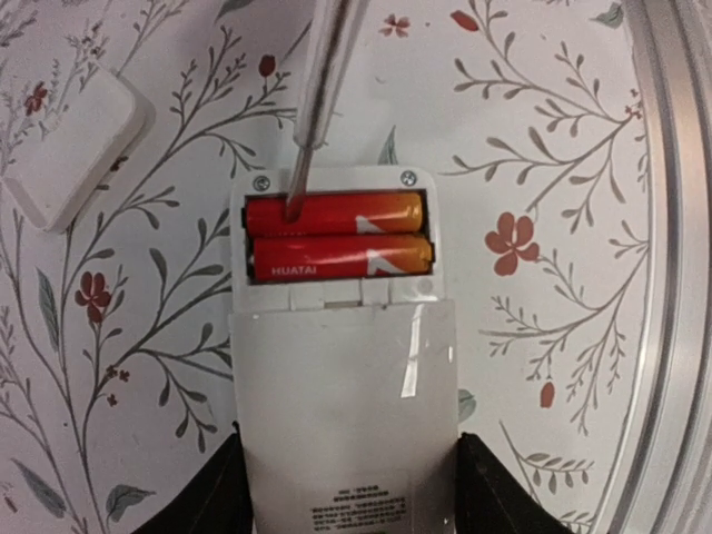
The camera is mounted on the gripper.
When the spot at pixel [220, 221] and the spot at pixel [265, 462] are compared by distance to the camera, the closer is the spot at pixel [265, 462].
From the lens, the spot at pixel [259, 79] is about 4.2 inches away.
A straight line from the spot at pixel [302, 402] to the spot at pixel [286, 279] would be 1.1 inches long.
The spot at pixel [286, 279] lies at roughly 3.4 inches from the camera.
